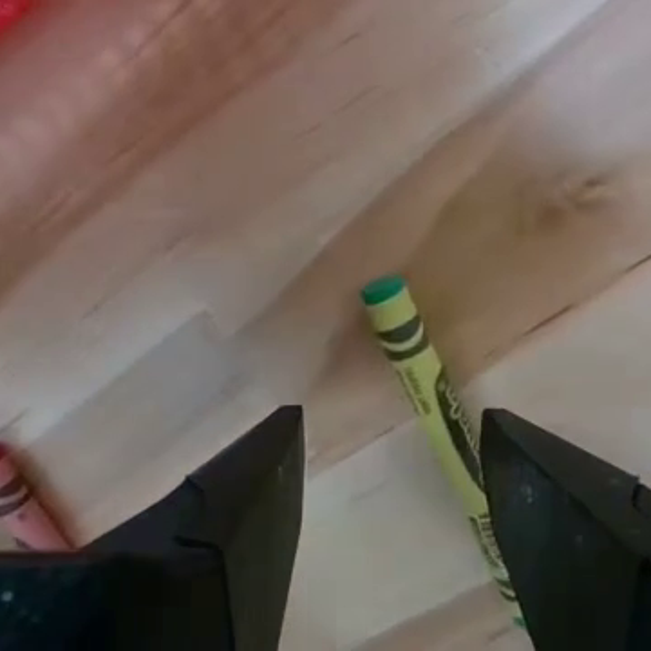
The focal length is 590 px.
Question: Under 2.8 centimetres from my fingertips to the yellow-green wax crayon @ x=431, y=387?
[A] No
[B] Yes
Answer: [B]

